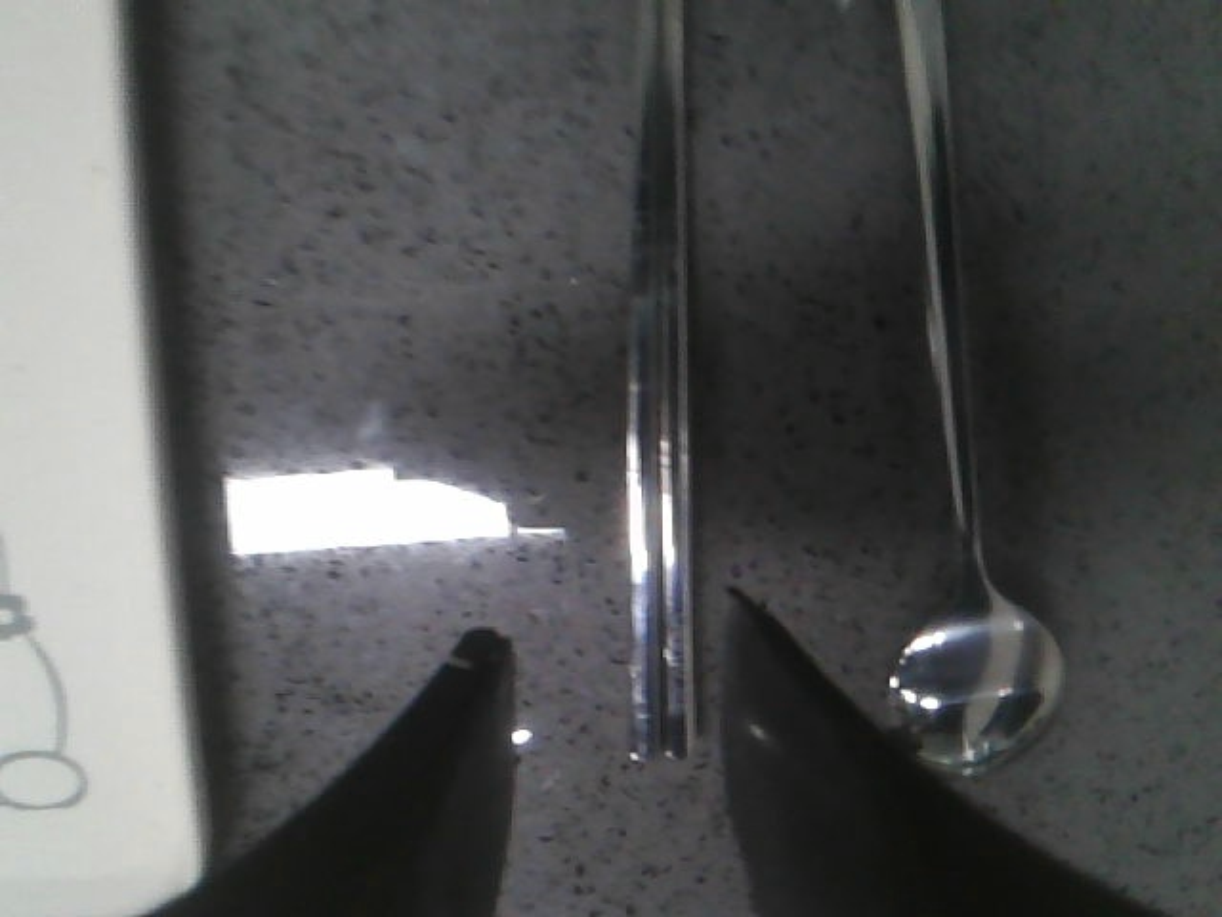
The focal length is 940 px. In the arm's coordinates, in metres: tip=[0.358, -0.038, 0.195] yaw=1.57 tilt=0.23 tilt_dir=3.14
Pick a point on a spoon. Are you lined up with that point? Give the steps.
Spoon: pixel (978, 677)
Where the gripper would land: (624, 543)
Error right in the image ≈ 0.073 m
Error up in the image ≈ -0.031 m
Image right, in the arm's axes = (cos(yaw), sin(yaw)) = (cos(1.57), sin(1.57)) = (0.001, 1.000)
Image up, in the arm's axes = (-sin(yaw), cos(yaw)) = (-1.000, 0.001)
Move = error right × image right + error up × image up = 0.073 × (0.001, 1.000) + (-0.031) × (-1.000, 0.001) = (0.031, 0.073) m
Goal = tip + move = (0.358, -0.038) + (0.031, 0.073) = (0.389, 0.035) m
Length of the move = √(0.031² + 0.073²) = 0.079 m
Lined up (within 0.02 m)? 0.079 ≥ 0.02, so no
